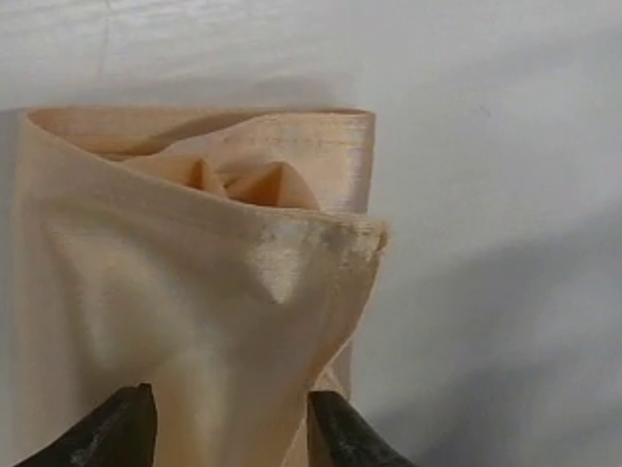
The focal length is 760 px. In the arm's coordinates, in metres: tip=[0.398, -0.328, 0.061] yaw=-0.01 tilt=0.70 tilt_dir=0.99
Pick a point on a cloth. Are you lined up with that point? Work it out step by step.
Cloth: pixel (199, 255)
Where the gripper would land if lowered vertically: (179, 354)
Error right in the image: about 0.004 m
Error up in the image: about 0.023 m
Image right, in the arm's axes = (cos(yaw), sin(yaw)) = (cos(-0.01), sin(-0.01)) = (1.000, -0.010)
Image up, in the arm's axes = (-sin(yaw), cos(yaw)) = (0.010, 1.000)
Move = error right * image right + error up * image up = 0.004 * (1.000, -0.010) + 0.023 * (0.010, 1.000) = (0.004, 0.023) m
New position = tip + move = (0.398, -0.328) + (0.004, 0.023) = (0.402, -0.305) m
Length of the move = sqrt(0.004^2 + 0.023^2) = 0.023 m
Lined up (within 0.02 m)? 0.023 >= 0.02, so no
